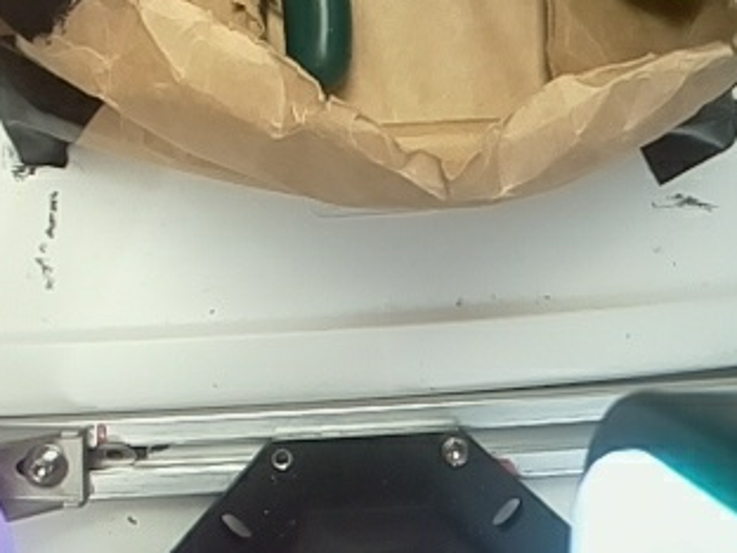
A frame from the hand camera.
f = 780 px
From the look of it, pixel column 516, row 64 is 11.2 inches from the camera.
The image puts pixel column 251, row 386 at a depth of 11.0 inches.
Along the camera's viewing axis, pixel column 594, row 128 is 6.7 inches out.
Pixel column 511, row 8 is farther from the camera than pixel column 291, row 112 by 4.8 inches.
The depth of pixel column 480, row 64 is 11.2 inches.
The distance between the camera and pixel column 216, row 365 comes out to 11.0 inches.
